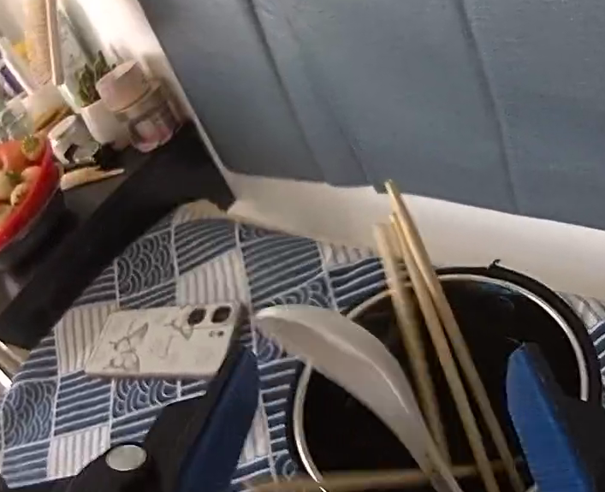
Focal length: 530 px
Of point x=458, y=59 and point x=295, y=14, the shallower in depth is point x=458, y=59.
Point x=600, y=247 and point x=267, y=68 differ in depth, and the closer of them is point x=600, y=247.
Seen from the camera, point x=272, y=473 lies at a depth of 33.5 cm.
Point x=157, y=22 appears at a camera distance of 52.8 cm.
